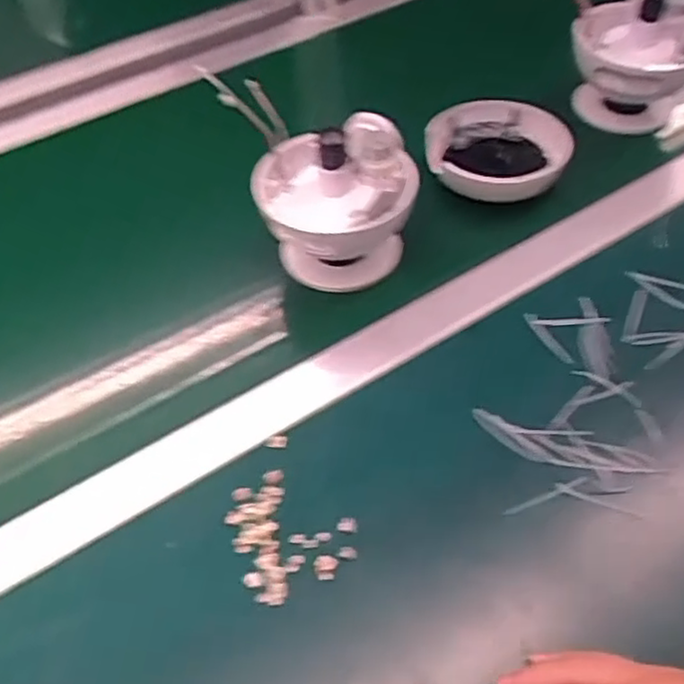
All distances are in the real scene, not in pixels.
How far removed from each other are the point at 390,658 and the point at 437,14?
894 mm

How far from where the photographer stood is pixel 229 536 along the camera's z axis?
1.423ft

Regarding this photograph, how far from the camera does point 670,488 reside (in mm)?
443

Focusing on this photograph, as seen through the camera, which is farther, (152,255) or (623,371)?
(152,255)

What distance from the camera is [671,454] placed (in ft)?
1.51

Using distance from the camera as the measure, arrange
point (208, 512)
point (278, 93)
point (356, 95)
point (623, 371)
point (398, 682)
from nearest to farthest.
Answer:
point (398, 682) → point (208, 512) → point (623, 371) → point (278, 93) → point (356, 95)

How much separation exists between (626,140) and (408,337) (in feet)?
1.15

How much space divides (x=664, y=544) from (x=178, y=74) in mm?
700

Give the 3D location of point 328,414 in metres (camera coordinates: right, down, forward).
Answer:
(-0.009, 0.049, 0.487)

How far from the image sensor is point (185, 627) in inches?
16.24

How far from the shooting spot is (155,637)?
409 millimetres

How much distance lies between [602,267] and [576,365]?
108 millimetres

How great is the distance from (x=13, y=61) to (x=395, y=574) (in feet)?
3.27

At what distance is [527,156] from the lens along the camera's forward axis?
0.67m

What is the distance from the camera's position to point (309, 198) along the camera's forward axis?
551 millimetres

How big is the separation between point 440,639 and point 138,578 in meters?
0.18

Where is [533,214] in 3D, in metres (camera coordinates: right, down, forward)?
(0.184, -0.123, 0.690)

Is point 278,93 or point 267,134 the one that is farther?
point 278,93

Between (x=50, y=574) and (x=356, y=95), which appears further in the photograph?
(x=356, y=95)

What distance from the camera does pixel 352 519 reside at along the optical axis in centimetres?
43.9

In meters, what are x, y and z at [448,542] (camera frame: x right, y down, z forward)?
(0.064, 0.121, 0.433)

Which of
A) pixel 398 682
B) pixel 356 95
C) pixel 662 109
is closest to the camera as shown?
pixel 398 682

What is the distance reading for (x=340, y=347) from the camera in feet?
1.74
